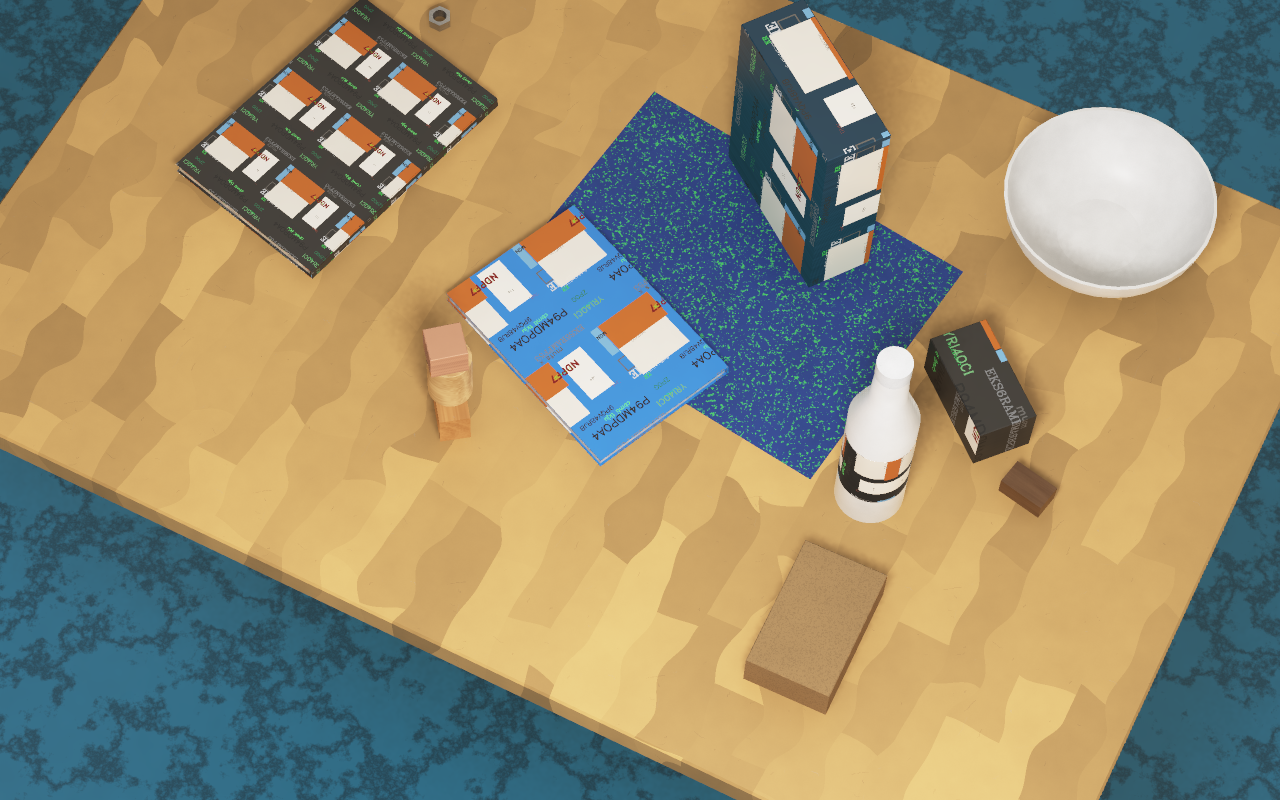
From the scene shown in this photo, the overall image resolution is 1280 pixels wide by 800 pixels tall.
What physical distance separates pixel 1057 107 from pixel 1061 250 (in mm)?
1089

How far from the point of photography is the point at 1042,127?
2.91 m

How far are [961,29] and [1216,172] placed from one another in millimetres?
360

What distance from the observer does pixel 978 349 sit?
9.248 ft

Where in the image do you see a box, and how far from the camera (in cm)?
(807, 142), 274.5 cm

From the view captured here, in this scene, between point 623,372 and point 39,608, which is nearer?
point 623,372

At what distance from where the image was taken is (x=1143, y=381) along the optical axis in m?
2.87

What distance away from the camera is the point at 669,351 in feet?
9.37

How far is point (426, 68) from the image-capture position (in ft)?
9.80

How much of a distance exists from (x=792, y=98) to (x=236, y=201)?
52.1 cm

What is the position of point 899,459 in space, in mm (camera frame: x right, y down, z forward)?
(214, 49, 2699)

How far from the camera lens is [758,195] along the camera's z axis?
9.610 feet

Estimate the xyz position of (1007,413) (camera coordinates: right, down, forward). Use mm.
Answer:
(313, 11, 2790)

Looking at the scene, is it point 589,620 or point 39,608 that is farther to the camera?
point 39,608

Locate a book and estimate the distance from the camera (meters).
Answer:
[587, 334], 2.862 meters

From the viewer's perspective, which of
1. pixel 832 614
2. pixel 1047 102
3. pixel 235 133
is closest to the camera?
pixel 832 614

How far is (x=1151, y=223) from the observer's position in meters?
2.94

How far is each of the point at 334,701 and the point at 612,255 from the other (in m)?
0.89

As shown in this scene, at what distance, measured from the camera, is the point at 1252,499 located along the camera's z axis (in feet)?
12.27
